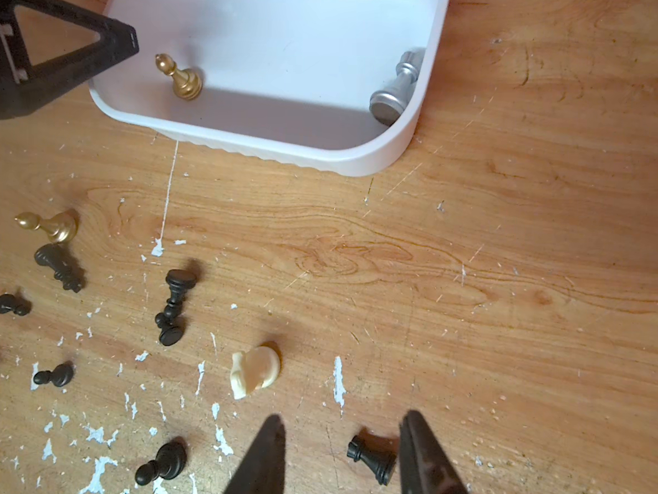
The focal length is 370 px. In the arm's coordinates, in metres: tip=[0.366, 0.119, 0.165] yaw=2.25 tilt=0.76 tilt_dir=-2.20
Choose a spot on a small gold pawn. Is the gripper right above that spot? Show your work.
Small gold pawn: pixel (184, 77)
Spot straight below the gripper: (404, 372)
Gap right in the image ≈ -0.175 m
Gap up in the image ≈ 0.213 m
Image right, in the arm's axes = (cos(yaw), sin(yaw)) = (cos(2.25), sin(2.25)) = (-0.628, 0.778)
Image up, in the arm's axes = (-sin(yaw), cos(yaw)) = (-0.778, -0.628)
Move = gap right × image right + gap up × image up = -0.175 × (-0.628, 0.778) + 0.213 × (-0.778, -0.628) = (-0.056, -0.270) m
Goal = tip + move = (0.366, 0.119) + (-0.056, -0.270) = (0.310, -0.151) m
Length of the move = √((-0.056)² + (-0.270)²) = 0.276 m
Lined up (within 0.02 m)? 0.276 ≥ 0.02, so no
